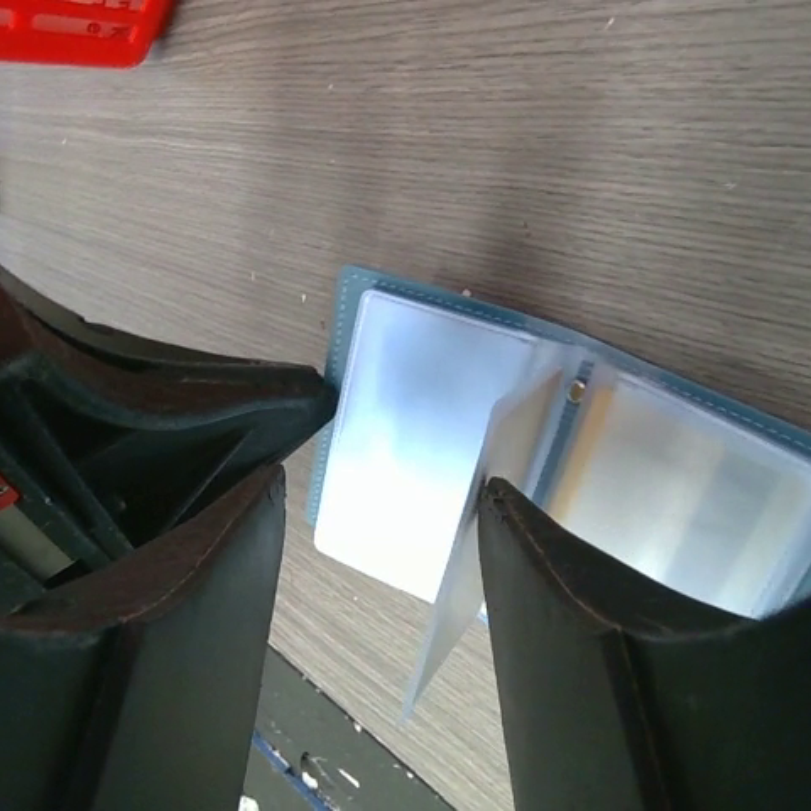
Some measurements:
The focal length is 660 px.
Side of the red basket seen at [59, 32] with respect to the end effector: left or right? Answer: Left.
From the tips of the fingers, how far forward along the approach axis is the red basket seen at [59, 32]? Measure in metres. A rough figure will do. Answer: Around 0.20 metres forward.
